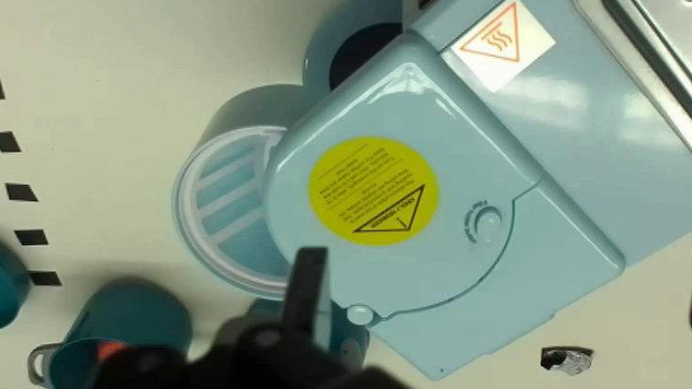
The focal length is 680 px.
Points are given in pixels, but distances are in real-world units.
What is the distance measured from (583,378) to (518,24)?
1.639 ft

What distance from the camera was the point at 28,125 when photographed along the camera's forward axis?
22.69 inches

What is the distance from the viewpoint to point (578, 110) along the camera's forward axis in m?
0.309

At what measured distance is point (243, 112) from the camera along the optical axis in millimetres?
369

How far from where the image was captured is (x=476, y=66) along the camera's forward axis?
0.302m

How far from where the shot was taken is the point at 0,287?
0.663 metres

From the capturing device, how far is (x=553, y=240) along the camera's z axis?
34.6 centimetres

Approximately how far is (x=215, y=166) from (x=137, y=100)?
0.702ft

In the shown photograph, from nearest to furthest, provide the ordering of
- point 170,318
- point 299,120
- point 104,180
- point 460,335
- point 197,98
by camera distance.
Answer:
point 299,120, point 460,335, point 197,98, point 104,180, point 170,318

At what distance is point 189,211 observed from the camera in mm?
380

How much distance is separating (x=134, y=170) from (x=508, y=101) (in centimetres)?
38.3

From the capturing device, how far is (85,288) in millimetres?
678

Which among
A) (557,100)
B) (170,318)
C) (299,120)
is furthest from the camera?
(170,318)

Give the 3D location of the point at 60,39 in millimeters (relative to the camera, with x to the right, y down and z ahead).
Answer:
(-219, -120, 530)

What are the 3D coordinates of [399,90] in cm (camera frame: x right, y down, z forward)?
(2.4, -4.7, 30.6)

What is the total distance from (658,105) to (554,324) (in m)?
0.387

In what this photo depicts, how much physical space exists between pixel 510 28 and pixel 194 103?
1.066 feet

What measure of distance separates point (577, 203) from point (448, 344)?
11.8 centimetres

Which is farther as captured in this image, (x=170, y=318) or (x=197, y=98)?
(x=170, y=318)

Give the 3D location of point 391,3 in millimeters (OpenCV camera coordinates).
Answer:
(33, -140, 491)

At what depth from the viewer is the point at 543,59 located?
0.297 m

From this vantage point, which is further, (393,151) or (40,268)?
(40,268)

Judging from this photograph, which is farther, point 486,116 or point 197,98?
point 197,98
